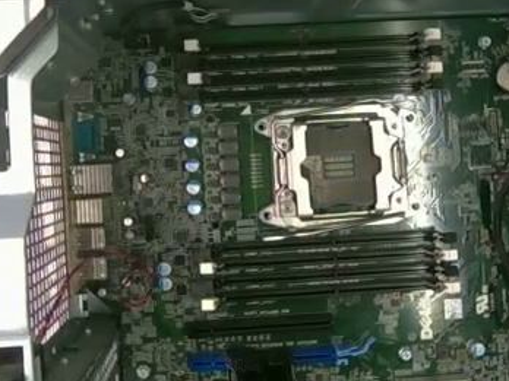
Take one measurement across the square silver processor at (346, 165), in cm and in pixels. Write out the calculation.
Physical span ≈ 8.3 cm
Edges: (274, 170), (405, 161)
Span in pixels = √((405 - 274)² + (170 - 161)²) = 131 px
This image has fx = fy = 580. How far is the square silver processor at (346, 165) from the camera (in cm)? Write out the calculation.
Distance = focal length · physical span / span in pixels = 580 · 8.3 / 131 = 36.7 cm
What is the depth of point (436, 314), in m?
0.363
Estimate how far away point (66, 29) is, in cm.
24.3
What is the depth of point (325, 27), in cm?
36.1
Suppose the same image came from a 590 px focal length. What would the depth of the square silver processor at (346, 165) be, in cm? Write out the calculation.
Distance = focal length · physical span / span in pixels = 590 · 8.3 / 131 = 37.4 cm
